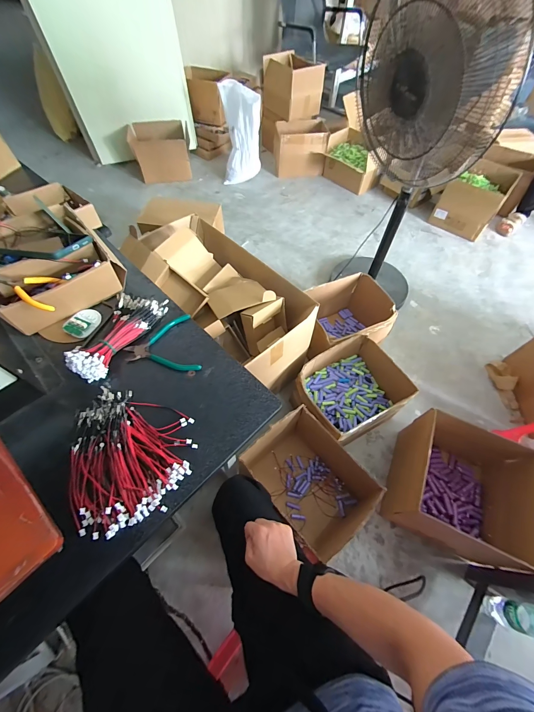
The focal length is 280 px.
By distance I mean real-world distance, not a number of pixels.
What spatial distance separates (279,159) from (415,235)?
1.283 meters

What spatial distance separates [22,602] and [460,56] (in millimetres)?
1240

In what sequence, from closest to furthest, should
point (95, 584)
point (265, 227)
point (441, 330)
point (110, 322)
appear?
point (95, 584) < point (110, 322) < point (441, 330) < point (265, 227)

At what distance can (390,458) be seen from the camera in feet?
3.790

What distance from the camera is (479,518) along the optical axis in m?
1.009

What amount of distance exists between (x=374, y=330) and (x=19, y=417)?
111.2 centimetres

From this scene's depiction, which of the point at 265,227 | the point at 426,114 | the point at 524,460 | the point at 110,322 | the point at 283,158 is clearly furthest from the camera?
the point at 283,158

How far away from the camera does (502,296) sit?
5.765 feet

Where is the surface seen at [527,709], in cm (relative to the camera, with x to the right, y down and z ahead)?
(15.9, 21.6, 17.4)

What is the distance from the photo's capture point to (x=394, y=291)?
159.5cm

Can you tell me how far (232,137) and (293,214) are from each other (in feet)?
2.855

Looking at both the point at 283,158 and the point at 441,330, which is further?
the point at 283,158

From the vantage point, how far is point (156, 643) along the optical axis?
0.476 metres

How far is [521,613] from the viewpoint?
77.3cm

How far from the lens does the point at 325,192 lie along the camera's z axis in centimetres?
230.1

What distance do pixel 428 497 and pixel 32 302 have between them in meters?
1.270

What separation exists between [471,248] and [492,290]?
46.7cm

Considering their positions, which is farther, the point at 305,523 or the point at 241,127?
the point at 241,127

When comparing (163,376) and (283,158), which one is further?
(283,158)

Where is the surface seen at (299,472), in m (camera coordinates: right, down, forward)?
(0.124, 0.447, 1.094)

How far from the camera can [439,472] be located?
1110mm

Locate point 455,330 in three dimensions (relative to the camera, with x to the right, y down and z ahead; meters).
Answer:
(1.055, -0.140, 1.590)

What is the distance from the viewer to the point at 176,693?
1.442ft
